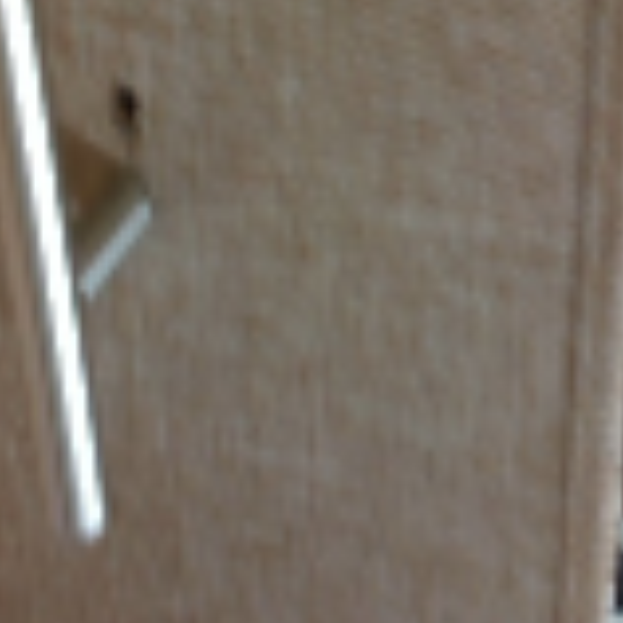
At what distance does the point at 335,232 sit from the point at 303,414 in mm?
35

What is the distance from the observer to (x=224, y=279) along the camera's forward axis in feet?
0.64

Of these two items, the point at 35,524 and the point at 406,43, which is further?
the point at 35,524

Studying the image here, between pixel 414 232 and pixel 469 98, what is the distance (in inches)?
0.93

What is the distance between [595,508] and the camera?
0.636 ft

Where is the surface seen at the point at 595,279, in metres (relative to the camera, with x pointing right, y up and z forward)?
(0.050, 0.004, 0.171)

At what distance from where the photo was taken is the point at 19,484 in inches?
9.18

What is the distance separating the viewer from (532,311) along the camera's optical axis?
0.18 metres

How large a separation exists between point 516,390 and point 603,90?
49 mm

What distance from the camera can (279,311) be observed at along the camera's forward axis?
19.3cm

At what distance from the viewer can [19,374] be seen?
0.22 metres

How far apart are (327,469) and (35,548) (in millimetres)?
79

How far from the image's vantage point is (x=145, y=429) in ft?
0.70

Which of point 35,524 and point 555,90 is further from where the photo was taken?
point 35,524

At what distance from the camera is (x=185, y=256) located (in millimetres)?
195

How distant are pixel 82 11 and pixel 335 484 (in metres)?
0.09

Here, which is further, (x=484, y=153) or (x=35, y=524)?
(x=35, y=524)

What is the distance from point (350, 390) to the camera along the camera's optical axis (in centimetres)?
19.9

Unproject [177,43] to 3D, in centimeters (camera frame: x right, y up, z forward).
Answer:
(-2.5, 3.7, 17.9)

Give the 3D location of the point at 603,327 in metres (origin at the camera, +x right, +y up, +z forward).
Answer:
(0.052, -0.002, 0.175)

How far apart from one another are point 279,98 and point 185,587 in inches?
3.92
